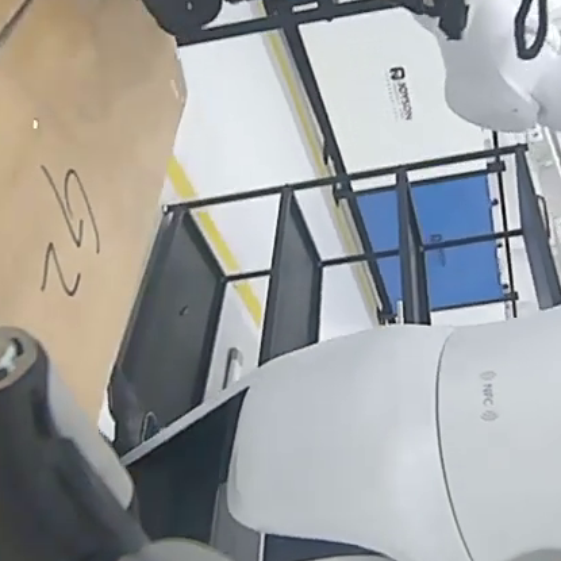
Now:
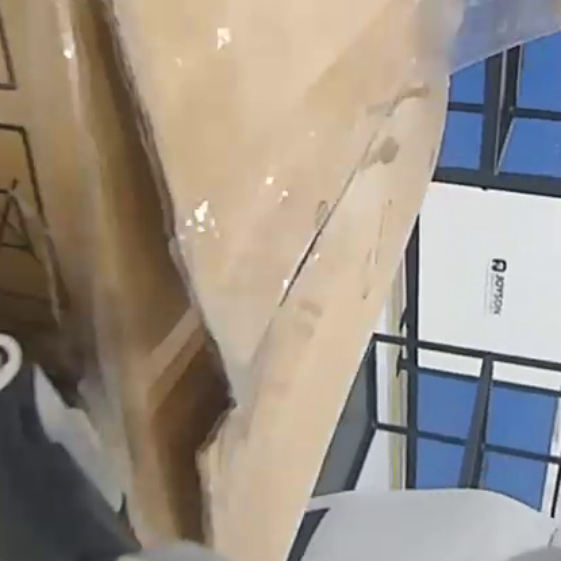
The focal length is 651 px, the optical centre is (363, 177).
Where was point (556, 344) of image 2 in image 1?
[472, 128]
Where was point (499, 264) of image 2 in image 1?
[397, 72]
